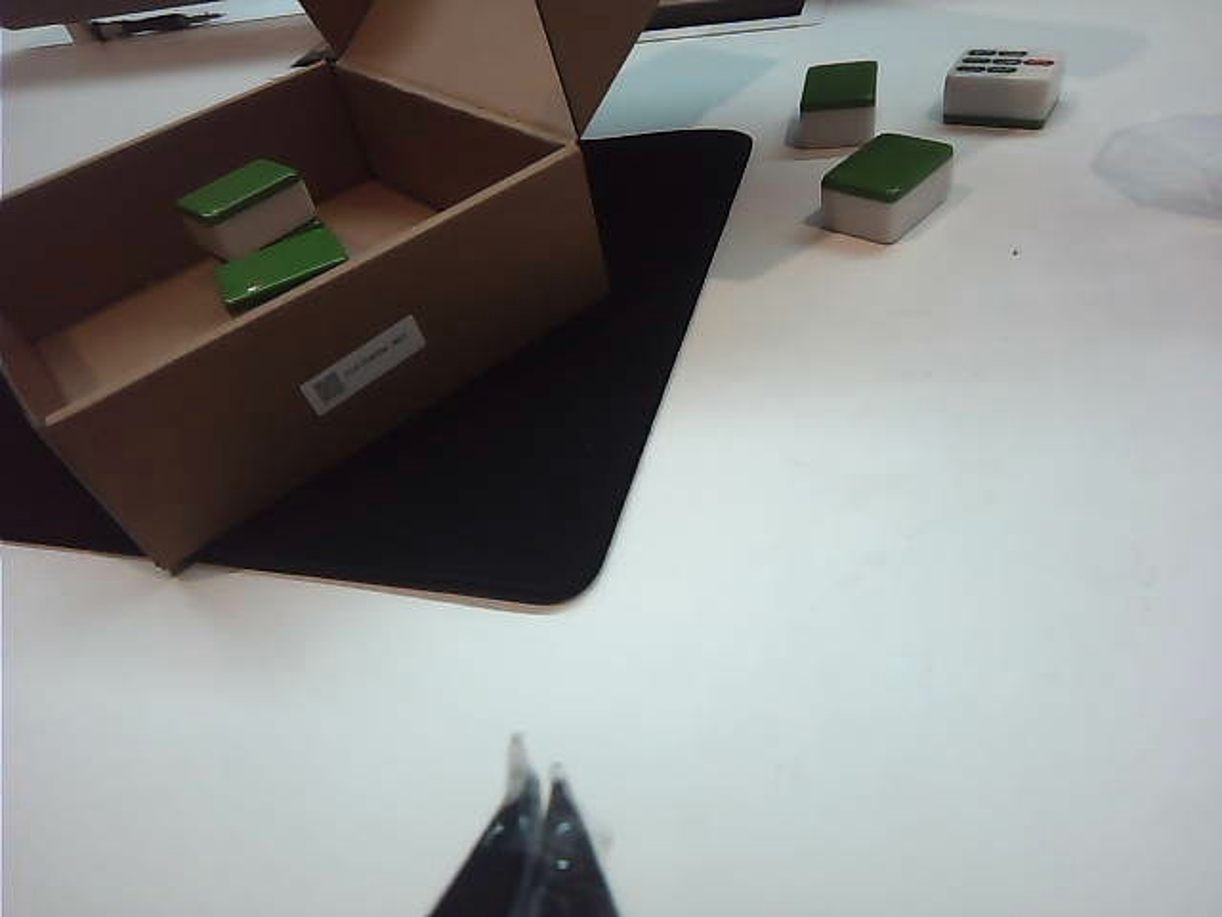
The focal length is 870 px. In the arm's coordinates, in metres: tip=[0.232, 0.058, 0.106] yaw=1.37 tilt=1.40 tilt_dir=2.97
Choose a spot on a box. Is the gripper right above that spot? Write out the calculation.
Box: at (365, 365)
Spot straight below the gripper: below the picture
Offset right in the picture ~ -0.088 m
Offset up in the picture ~ 0.177 m
Picture right, in the arm's axes = (cos(yaw), sin(yaw)) = (cos(1.37), sin(1.37)) = (0.199, 0.980)
Picture up, in the arm's axes = (-sin(yaw), cos(yaw)) = (-0.980, 0.199)
Move = offset right * picture right + offset up * picture up = -0.088 * (0.199, 0.980) + 0.177 * (-0.980, 0.199) = (-0.191, -0.051) m
Target = tip + move = (0.232, 0.058) + (-0.191, -0.051) = (0.041, 0.007) m
Length of the move = sqrt((-0.191)**2 + (-0.051)**2) = 0.198 m
Lined up (within 0.02 m)? 0.198 >= 0.02, so no
